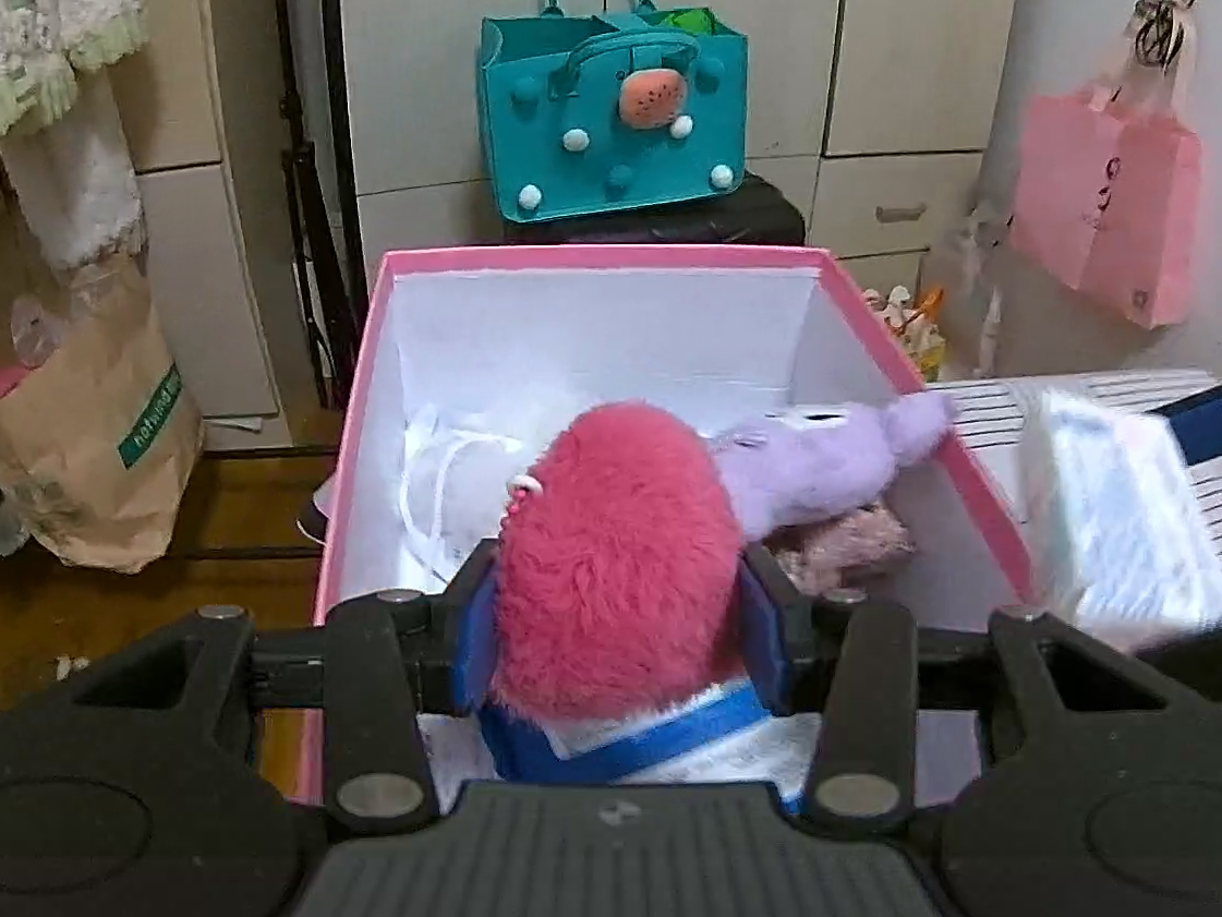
> I'd like the distance from the camera to the lilac-and-white plush toy at (807, 461).
approx. 0.249m
> How far does the fluffy red pompom at (618, 560) lie from the point of view of this shot?
approx. 0.134m
> How broad is the fluffy red pompom at (618, 560)?
approx. 0.041m
